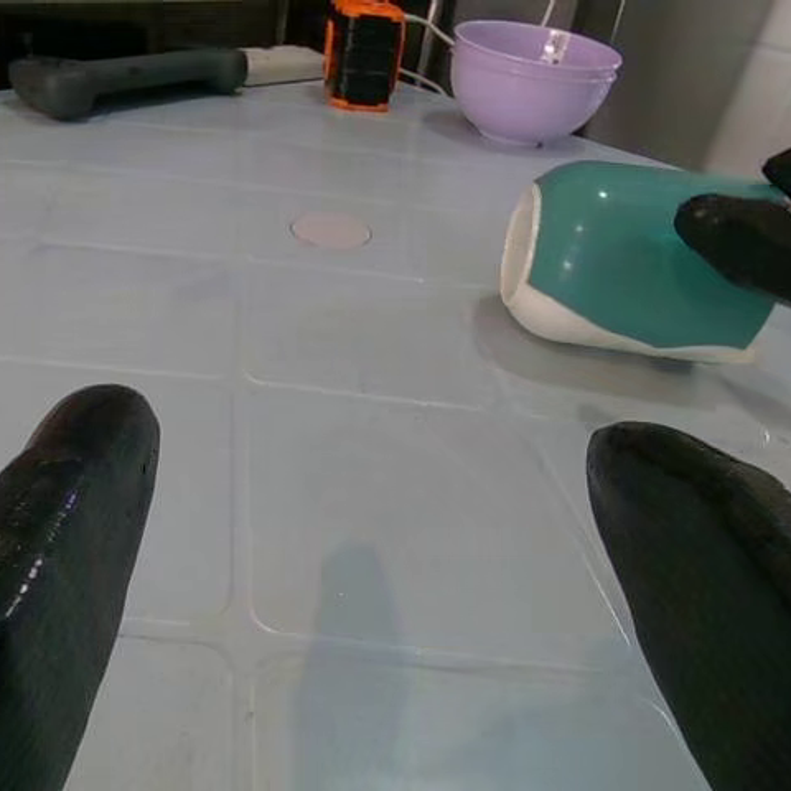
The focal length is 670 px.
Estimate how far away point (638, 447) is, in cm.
9.0
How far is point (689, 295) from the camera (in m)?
0.26
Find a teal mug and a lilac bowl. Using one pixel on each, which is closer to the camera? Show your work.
Teal mug: at (602, 272), depth ~ 26.5 cm
Lilac bowl: at (524, 99), depth ~ 54.4 cm
Comparison: 26.5 < 54.4
Answer: teal mug
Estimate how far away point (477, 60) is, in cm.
54.5
